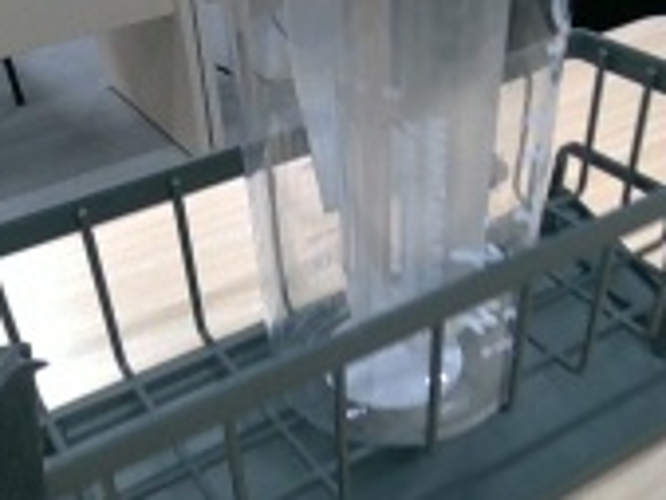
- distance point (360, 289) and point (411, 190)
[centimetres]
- approximately 2.7 cm
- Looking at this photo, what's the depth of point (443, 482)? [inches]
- approximately 9.9 in
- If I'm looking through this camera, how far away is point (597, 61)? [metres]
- approximately 0.298 m
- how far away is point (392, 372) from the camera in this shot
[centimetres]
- approximately 20.7 cm
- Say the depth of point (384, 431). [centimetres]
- approximately 21.7 cm
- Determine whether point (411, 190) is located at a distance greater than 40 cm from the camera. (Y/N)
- N
